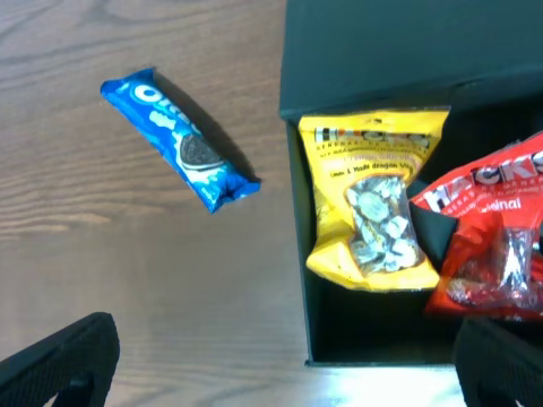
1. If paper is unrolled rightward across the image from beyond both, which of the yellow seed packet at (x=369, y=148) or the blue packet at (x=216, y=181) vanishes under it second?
the yellow seed packet
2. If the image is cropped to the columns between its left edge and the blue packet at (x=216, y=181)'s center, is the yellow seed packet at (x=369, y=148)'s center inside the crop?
no
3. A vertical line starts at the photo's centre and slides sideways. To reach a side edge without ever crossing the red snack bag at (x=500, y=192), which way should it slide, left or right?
left
